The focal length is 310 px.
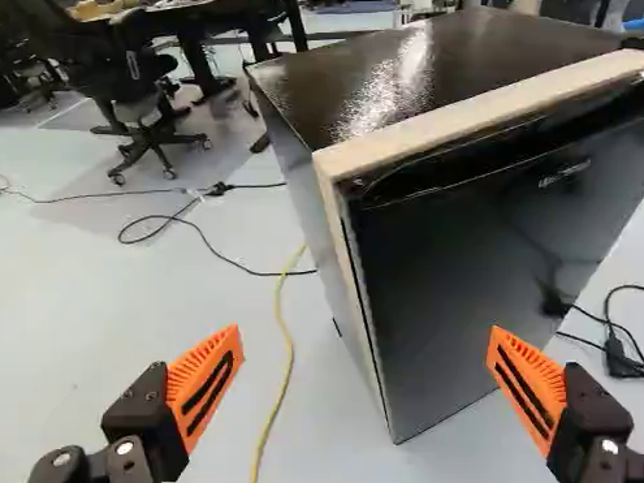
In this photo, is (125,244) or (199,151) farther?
(199,151)

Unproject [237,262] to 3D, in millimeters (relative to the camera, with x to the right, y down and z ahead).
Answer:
(-359, 98, 1414)

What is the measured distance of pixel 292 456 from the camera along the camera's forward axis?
31.16 inches

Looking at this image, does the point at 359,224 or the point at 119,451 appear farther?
the point at 359,224

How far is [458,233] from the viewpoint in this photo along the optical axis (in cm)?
30.5

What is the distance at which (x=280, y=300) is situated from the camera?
47.41 inches

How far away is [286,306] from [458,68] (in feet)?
3.160

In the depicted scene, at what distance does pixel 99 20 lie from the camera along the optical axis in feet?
5.030

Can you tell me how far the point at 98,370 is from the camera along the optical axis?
1.154m

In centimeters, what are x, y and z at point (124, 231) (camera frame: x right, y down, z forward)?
(-101.9, -4.4, 178.3)

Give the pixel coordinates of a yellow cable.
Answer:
(290,358)

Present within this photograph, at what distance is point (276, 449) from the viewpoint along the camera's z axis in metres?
0.814

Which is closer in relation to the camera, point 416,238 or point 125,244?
point 416,238

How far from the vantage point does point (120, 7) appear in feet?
5.837

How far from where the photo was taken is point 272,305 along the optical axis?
119.4 centimetres

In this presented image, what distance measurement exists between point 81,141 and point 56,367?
2.349 m

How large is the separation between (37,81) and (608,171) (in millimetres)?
5855

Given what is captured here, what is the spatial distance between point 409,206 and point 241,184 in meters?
1.752
